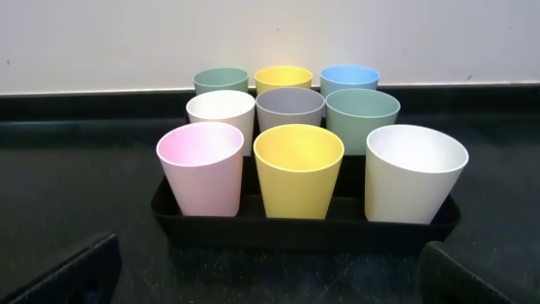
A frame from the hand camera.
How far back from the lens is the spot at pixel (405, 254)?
I'd estimate 27.6 cm.
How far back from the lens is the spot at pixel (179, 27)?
I'd estimate 45.0 cm.
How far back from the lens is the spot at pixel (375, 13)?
I'd estimate 43.5 cm.
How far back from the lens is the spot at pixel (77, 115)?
I'd estimate 50.4 cm.
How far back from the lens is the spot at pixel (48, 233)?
I'd estimate 29.9 cm.
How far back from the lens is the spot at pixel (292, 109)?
I'd estimate 37.3 cm.
